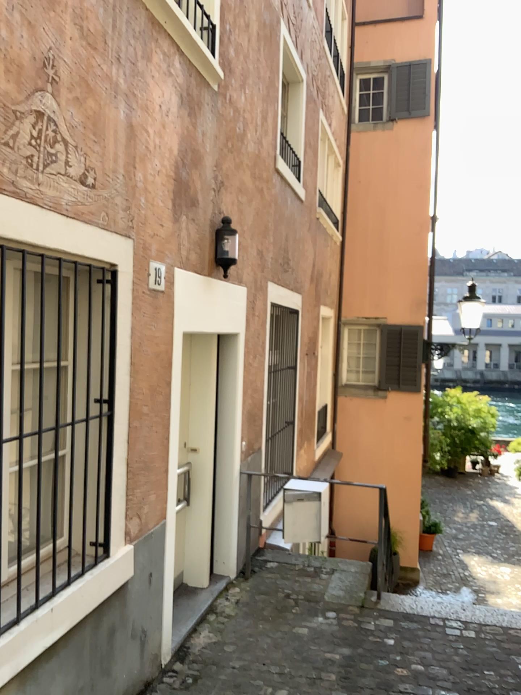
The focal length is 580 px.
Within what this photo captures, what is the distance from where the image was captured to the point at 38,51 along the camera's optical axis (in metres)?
2.19

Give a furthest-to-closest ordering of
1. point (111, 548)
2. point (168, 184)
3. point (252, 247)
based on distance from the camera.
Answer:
point (252, 247), point (168, 184), point (111, 548)

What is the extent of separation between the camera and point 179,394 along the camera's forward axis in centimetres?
421

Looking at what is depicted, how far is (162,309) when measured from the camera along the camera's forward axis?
3.31 meters

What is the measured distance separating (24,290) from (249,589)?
130 inches

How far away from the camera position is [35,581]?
7.95ft

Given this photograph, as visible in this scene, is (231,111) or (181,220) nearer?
(181,220)

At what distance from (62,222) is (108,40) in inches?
37.1

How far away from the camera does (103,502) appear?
2.87m

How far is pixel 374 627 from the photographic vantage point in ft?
13.5

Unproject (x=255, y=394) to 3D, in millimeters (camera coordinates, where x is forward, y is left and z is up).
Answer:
(4992, 56, -411)

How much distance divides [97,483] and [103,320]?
80 cm

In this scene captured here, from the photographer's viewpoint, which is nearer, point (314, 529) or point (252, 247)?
point (314, 529)

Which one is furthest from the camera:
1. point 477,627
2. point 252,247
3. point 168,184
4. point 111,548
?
point 252,247

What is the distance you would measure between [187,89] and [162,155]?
1.97ft

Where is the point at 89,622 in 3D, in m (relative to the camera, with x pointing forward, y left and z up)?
(2.69, 0.79, -1.27)

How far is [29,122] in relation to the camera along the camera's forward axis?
2.16 m

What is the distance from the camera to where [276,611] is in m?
4.29

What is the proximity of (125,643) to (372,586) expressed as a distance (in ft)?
7.75

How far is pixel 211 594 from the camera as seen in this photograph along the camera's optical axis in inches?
177

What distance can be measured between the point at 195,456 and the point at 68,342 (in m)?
2.01

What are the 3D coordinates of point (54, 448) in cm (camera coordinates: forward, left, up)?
(284, 101, -50)

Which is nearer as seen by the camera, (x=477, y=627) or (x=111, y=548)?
(x=111, y=548)
